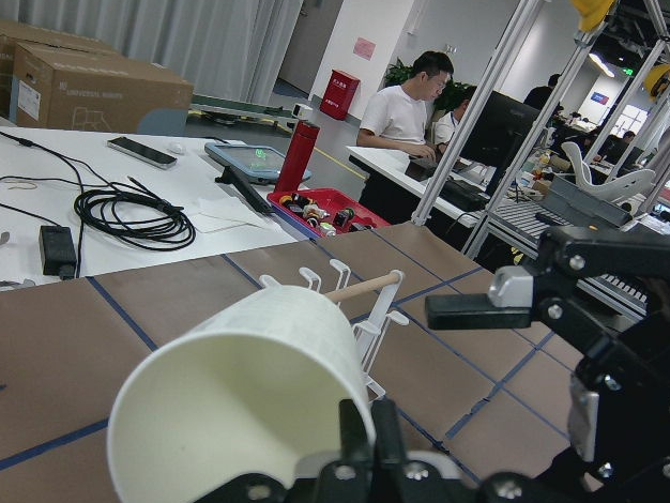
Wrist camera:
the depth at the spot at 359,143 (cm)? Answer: 268 cm
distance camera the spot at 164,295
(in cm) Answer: 72 cm
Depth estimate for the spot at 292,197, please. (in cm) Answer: 135 cm
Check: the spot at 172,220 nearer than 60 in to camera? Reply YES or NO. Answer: YES
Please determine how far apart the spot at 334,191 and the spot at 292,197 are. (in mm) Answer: 224 mm
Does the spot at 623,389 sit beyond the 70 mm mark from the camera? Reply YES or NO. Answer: YES
